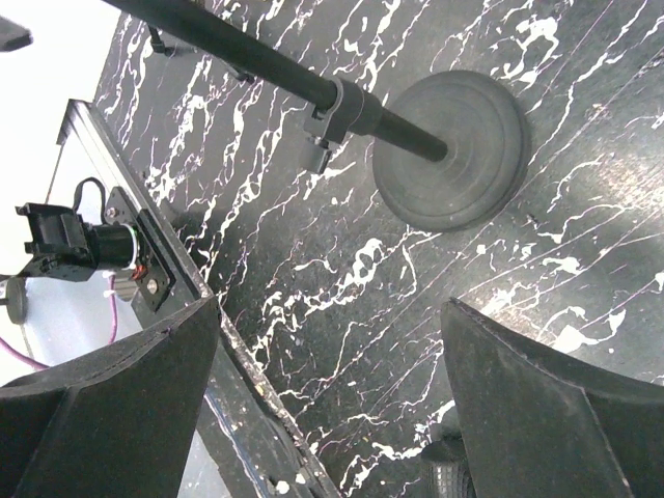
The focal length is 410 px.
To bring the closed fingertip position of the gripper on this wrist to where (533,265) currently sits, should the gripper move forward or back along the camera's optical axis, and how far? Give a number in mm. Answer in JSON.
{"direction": "forward", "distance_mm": 121}

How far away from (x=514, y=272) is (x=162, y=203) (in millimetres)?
444

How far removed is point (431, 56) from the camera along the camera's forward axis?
1.002 ft

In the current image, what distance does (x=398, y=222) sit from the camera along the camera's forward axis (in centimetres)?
32.9

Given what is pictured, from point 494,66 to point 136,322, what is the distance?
0.562 m

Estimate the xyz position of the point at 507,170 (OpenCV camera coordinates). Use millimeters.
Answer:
(119, -56, 274)

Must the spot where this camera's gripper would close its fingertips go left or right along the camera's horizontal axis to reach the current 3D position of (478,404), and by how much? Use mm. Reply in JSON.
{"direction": "right", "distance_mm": 41}

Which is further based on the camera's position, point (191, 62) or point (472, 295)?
point (191, 62)

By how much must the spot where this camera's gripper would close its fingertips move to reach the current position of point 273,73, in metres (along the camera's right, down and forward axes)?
(-0.021, -0.087, 0.003)

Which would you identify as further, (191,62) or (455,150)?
(191,62)

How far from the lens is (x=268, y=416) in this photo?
17.34 inches

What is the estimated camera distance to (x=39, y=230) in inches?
17.56

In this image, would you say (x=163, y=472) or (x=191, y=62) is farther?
(x=191, y=62)

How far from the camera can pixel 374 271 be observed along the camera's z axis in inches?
13.59

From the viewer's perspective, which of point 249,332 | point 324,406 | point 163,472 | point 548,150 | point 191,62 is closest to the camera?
point 163,472

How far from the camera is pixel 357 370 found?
361 millimetres

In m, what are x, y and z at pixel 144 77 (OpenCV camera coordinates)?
(-0.256, -0.239, 0.549)

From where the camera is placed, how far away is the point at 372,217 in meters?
0.343

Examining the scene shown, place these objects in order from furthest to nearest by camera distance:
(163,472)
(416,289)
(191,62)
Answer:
(191,62) > (416,289) > (163,472)

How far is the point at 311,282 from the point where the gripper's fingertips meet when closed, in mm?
239

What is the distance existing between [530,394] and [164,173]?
1.759 ft

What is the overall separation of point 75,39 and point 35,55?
0.061 metres

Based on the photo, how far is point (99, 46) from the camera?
0.613 metres

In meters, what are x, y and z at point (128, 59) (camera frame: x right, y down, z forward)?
(-0.292, -0.276, 0.575)

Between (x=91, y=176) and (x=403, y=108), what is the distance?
56.9 centimetres

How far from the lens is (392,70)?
1.068 feet

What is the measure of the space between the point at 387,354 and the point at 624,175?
209mm
